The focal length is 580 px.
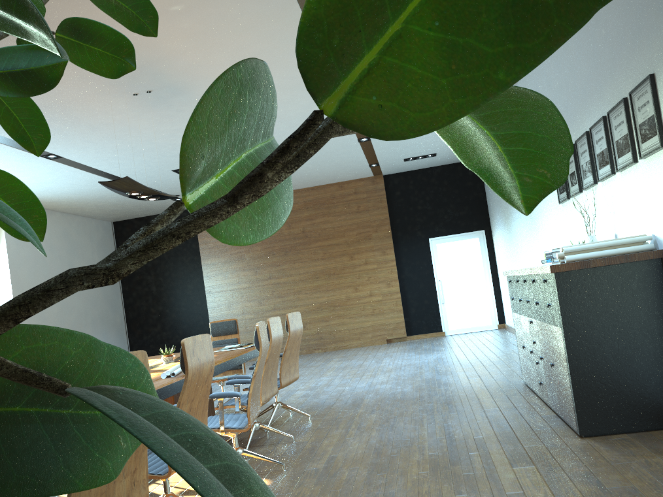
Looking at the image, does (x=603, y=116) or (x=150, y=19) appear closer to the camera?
(x=150, y=19)

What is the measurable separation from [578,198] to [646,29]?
7.35 ft

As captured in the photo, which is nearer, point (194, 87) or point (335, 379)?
point (194, 87)

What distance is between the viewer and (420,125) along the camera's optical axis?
323mm

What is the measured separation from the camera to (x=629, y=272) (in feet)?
13.2

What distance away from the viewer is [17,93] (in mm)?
1087

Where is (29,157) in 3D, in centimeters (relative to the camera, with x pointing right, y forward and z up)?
(-417, 806, 125)

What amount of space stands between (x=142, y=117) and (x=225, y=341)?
298 centimetres

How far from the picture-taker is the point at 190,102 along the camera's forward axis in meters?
6.89

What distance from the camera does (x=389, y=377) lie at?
790cm

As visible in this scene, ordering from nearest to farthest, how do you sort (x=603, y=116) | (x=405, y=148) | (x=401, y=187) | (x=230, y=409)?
(x=603, y=116), (x=230, y=409), (x=405, y=148), (x=401, y=187)

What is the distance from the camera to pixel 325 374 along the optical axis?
914cm

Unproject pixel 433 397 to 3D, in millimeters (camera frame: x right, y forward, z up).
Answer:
(1092, 6151, -1601)

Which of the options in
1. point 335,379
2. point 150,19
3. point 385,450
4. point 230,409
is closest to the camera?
point 150,19

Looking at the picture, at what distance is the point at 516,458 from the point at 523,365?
2405 millimetres

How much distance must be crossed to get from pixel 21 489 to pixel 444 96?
0.35 metres

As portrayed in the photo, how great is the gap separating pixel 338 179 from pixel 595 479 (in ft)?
32.9

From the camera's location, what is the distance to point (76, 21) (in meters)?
1.27

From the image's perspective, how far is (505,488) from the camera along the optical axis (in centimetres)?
328

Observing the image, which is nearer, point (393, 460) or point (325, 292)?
point (393, 460)

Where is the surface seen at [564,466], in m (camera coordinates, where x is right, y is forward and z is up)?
(1.43, 3.50, -1.34)

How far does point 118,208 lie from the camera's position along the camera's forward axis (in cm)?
1235

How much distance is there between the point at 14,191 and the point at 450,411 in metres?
4.96
